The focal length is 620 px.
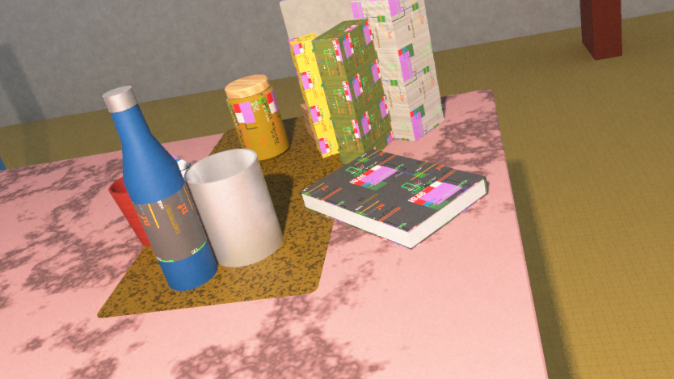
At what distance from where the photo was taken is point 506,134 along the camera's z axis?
2706mm

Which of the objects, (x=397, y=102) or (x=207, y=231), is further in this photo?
(x=397, y=102)

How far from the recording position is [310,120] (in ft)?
3.088

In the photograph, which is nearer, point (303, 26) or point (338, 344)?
point (338, 344)

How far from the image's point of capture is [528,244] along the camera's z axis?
196.1 cm

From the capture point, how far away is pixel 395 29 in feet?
2.772

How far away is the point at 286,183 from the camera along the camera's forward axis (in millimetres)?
893

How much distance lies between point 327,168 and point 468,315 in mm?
401

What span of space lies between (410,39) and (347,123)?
149 millimetres

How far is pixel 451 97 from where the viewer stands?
104.5cm

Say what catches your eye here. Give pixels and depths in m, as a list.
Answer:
- mug [234, 207]: 0.687 m
- book [395, 196]: 0.732 m
- box [353, 88]: 0.840 m
- bottle [160, 197]: 0.652 m

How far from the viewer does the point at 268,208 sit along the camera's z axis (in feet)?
2.366

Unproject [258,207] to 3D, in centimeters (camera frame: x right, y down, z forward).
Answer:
(-9.0, 2.0, 70.4)

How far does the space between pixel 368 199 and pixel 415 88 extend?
234mm

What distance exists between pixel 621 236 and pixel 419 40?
1302 millimetres

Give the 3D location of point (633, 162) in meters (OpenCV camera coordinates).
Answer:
(1.084, -0.100, 2.252)

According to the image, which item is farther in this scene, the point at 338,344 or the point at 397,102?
the point at 397,102

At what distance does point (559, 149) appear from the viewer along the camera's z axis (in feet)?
8.094
